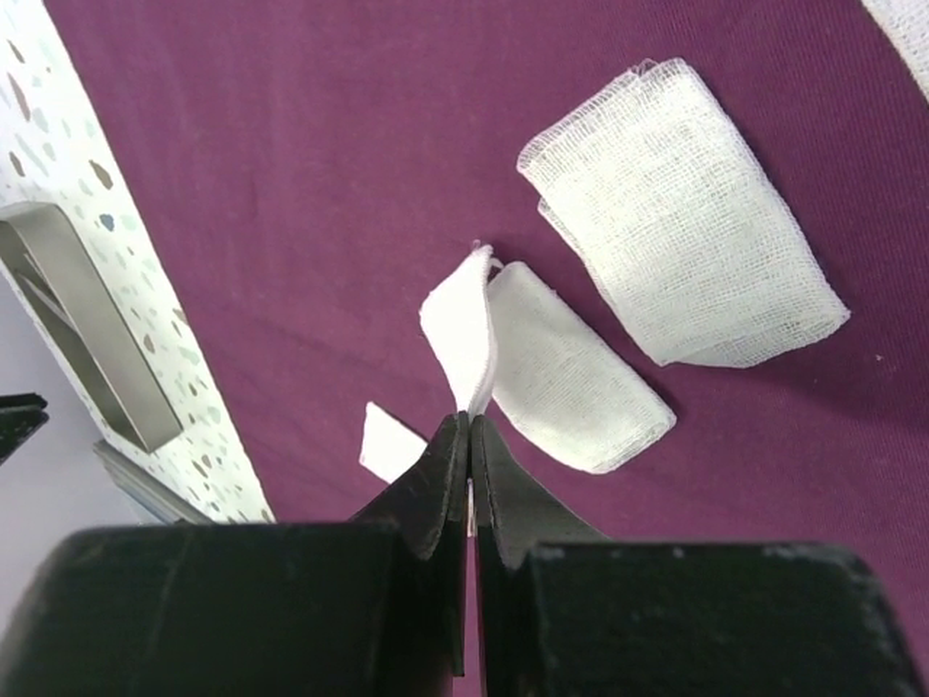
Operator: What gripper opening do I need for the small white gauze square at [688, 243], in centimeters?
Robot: That'd be about 4.8 cm.
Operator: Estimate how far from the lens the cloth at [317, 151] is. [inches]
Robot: Around 7.6 in.
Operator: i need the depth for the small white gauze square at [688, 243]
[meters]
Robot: It's about 0.131 m away.
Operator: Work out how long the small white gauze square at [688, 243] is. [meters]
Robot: around 0.074 m
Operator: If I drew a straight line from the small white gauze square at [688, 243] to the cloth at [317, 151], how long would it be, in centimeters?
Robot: It comes to 12.8 cm.
